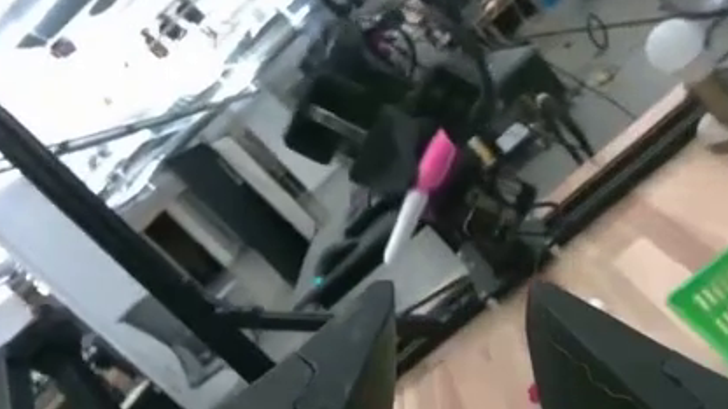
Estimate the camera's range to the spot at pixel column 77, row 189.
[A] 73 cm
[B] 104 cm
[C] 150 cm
A
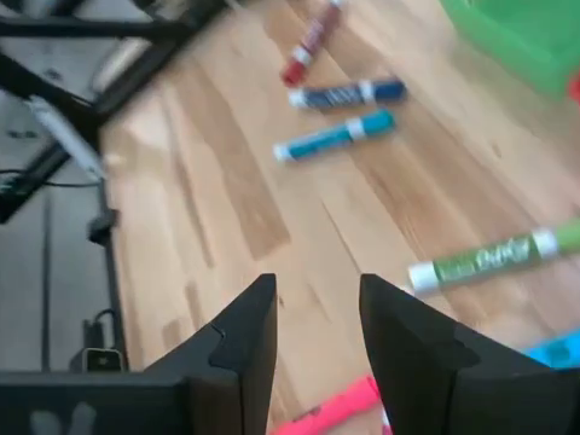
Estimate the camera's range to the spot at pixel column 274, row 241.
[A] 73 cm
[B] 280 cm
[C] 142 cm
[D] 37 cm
D
